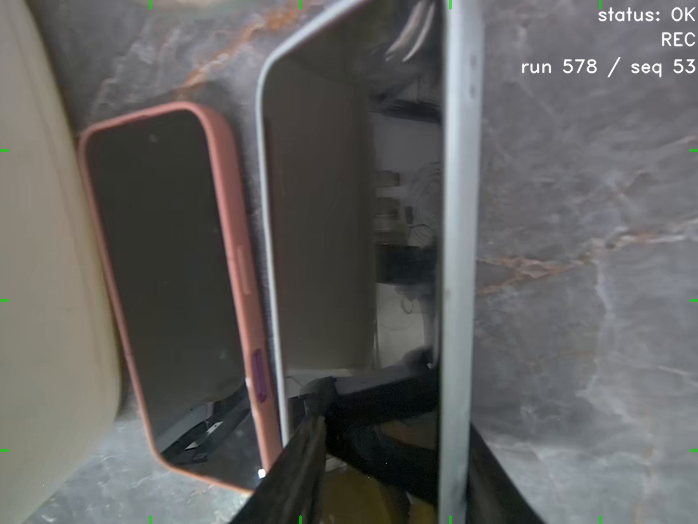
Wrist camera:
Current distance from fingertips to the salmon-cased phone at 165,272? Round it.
Estimated at 11 cm.
